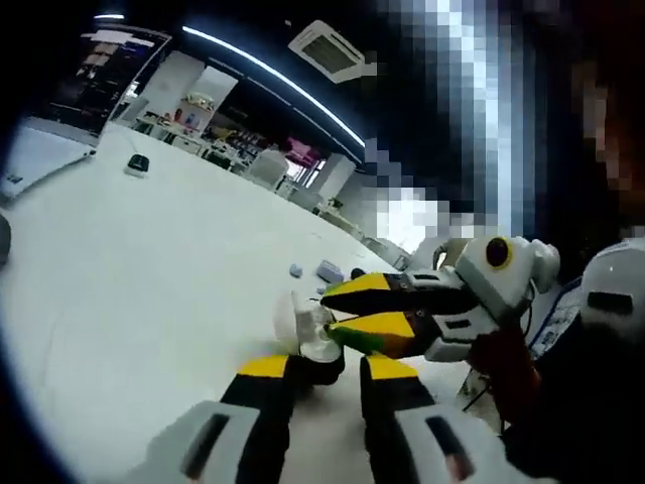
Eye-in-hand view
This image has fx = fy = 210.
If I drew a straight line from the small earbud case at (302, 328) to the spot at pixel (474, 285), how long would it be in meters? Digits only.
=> 0.14
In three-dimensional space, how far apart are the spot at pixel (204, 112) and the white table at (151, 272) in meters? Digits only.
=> 3.97
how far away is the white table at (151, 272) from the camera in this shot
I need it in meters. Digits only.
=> 0.12
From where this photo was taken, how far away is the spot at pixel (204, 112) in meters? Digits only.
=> 2.55
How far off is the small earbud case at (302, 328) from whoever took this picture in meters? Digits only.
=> 0.11
